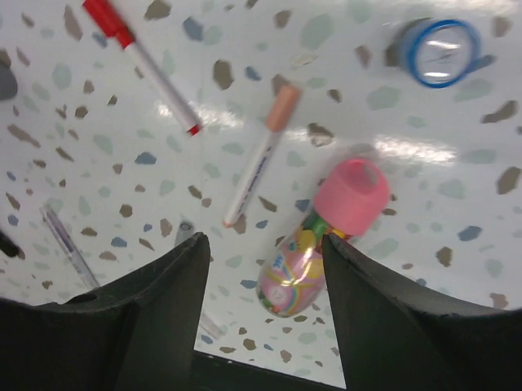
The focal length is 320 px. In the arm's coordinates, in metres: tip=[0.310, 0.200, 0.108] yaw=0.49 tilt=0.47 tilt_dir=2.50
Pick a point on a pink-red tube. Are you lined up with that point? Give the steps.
Pink-red tube: pixel (298, 267)
Where the gripper would land: (294, 166)
Offset right in the image ≈ 0.011 m
Offset up in the image ≈ -0.060 m
Image right, in the arm's axes = (cos(yaw), sin(yaw)) = (cos(0.49), sin(0.49)) = (0.882, 0.471)
Image up, in the arm's axes = (-sin(yaw), cos(yaw)) = (-0.471, 0.882)
Move = offset right · image right + offset up · image up = 0.011 · (0.882, 0.471) + (-0.060) · (-0.471, 0.882) = (0.038, -0.048) m
Target = tip + move = (0.310, 0.200) + (0.038, -0.048) = (0.348, 0.152) m
Length of the move = √(0.038² + (-0.048)²) = 0.061 m
Lined up (within 0.02 m)? 0.061 ≥ 0.02, so no
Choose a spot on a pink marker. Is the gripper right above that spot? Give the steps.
Pink marker: pixel (263, 155)
Where the gripper would land: (294, 166)
Offset right in the image ≈ -0.022 m
Offset up in the image ≈ 0.010 m
Image right, in the arm's axes = (cos(yaw), sin(yaw)) = (cos(0.49), sin(0.49)) = (0.882, 0.471)
Image up, in the arm's axes = (-sin(yaw), cos(yaw)) = (-0.471, 0.882)
Move = offset right · image right + offset up · image up = -0.022 · (0.882, 0.471) + 0.010 · (-0.471, 0.882) = (-0.024, -0.002) m
Target = tip + move = (0.310, 0.200) + (-0.024, -0.002) = (0.286, 0.198) m
Length of the move = √((-0.024)² + (-0.002)²) = 0.024 m
Lined up (within 0.02 m)? 0.024 ≥ 0.02, so no
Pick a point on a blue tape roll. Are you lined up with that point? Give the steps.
Blue tape roll: pixel (440, 50)
Where the gripper would land: (294, 166)
Offset right in the image ≈ 0.068 m
Offset up in the image ≈ 0.079 m
Image right, in the arm's axes = (cos(yaw), sin(yaw)) = (cos(0.49), sin(0.49)) = (0.882, 0.471)
Image up, in the arm's axes = (-sin(yaw), cos(yaw)) = (-0.471, 0.882)
Move = offset right · image right + offset up · image up = 0.068 · (0.882, 0.471) + 0.079 · (-0.471, 0.882) = (0.023, 0.102) m
Target = tip + move = (0.310, 0.200) + (0.023, 0.102) = (0.333, 0.302) m
Length of the move = √(0.023² + 0.102²) = 0.105 m
Lined up (within 0.02 m)? 0.105 ≥ 0.02, so no
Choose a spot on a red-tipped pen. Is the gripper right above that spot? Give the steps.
Red-tipped pen: pixel (143, 61)
Where the gripper would land: (294, 166)
Offset right in the image ≈ -0.105 m
Offset up in the image ≈ 0.072 m
Image right, in the arm's axes = (cos(yaw), sin(yaw)) = (cos(0.49), sin(0.49)) = (0.882, 0.471)
Image up, in the arm's axes = (-sin(yaw), cos(yaw)) = (-0.471, 0.882)
Move = offset right · image right + offset up · image up = -0.105 · (0.882, 0.471) + 0.072 · (-0.471, 0.882) = (-0.127, 0.014) m
Target = tip + move = (0.310, 0.200) + (-0.127, 0.014) = (0.183, 0.214) m
Length of the move = √((-0.127)² + 0.014²) = 0.128 m
Lined up (within 0.02 m)? 0.128 ≥ 0.02, so no
